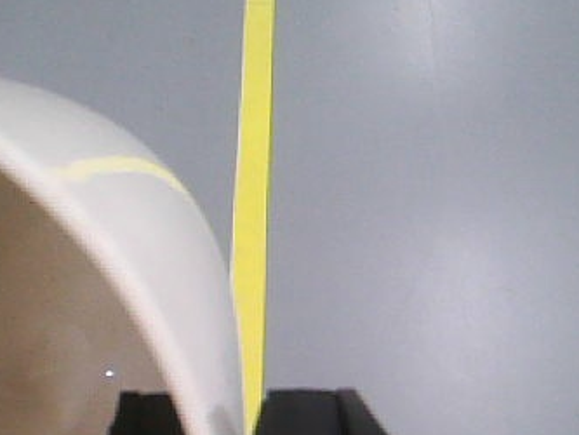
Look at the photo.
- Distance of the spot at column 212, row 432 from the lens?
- It's about 0.09m away.
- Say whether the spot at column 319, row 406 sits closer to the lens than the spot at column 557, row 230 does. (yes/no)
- Yes
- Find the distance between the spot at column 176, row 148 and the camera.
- Close to 1.44m.
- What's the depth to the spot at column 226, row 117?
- That's 1.48m.
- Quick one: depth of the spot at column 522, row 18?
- Close to 1.65m.
